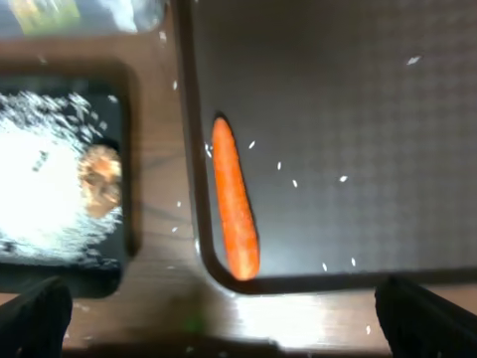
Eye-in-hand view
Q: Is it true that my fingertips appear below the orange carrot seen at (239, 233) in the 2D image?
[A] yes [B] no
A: [A] yes
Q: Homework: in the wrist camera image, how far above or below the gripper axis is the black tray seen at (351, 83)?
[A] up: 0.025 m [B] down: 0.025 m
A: [A] up: 0.025 m
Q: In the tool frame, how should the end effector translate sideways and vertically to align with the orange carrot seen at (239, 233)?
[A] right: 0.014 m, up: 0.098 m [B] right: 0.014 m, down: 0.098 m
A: [B] right: 0.014 m, down: 0.098 m
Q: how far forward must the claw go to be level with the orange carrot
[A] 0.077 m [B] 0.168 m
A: [B] 0.168 m
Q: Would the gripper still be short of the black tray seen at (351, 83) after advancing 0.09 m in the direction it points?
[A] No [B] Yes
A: [B] Yes
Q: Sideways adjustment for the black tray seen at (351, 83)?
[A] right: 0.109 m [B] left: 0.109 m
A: [A] right: 0.109 m
